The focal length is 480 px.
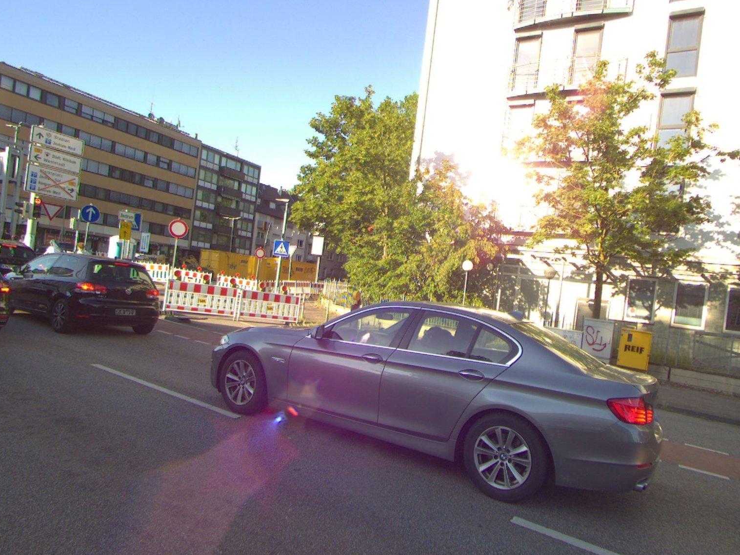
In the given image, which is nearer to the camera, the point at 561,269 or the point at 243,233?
the point at 561,269

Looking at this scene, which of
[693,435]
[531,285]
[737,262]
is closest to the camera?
[693,435]

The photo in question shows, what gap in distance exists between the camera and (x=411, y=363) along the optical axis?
13.8ft

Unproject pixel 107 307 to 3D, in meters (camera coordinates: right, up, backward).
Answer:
(-4.89, -0.54, -9.31)

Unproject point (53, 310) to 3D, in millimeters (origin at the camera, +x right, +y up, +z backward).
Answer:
(-5941, -612, -9463)

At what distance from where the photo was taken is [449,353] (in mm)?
4509

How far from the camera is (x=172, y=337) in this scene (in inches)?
421

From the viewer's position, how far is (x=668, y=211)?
1127cm

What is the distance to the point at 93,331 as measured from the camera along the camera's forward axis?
10.1m

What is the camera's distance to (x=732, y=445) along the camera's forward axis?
22.4 feet

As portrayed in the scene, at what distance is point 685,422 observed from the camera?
829cm

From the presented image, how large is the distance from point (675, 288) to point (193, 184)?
215ft

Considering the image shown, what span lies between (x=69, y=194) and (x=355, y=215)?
12.4m

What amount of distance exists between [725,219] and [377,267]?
489 inches

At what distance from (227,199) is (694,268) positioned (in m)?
68.9

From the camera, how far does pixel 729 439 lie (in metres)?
7.24

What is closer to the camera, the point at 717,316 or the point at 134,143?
the point at 717,316

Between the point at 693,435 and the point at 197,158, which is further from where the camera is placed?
the point at 197,158

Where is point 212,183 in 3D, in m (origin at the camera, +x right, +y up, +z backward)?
(-23.01, 13.31, -72.89)

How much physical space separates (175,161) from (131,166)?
612 centimetres

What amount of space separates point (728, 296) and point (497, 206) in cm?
898

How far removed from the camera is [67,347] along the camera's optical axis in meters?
7.98

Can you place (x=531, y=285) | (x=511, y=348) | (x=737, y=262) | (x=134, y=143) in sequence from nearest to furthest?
1. (x=511, y=348)
2. (x=737, y=262)
3. (x=531, y=285)
4. (x=134, y=143)
